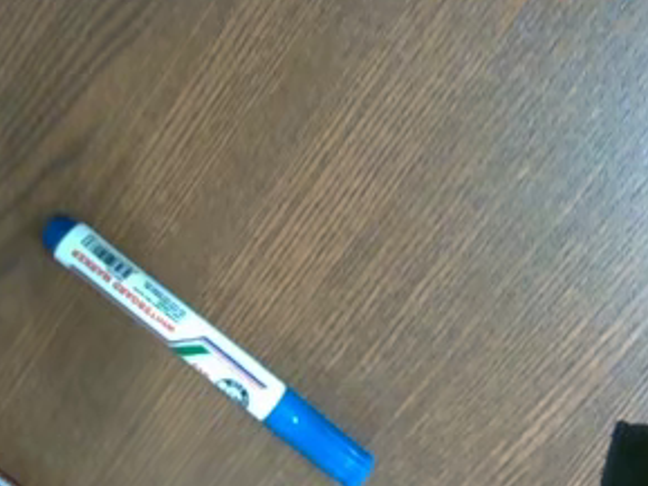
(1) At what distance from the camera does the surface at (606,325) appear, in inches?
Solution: 9.8 in.
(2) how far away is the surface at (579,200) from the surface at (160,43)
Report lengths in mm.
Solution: 152 mm.
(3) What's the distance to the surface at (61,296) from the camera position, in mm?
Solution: 267 mm.
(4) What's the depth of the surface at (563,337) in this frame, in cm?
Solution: 25.1 cm.
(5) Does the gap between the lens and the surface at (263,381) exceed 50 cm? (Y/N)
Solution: N.
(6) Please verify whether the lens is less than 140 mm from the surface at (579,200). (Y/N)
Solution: N.
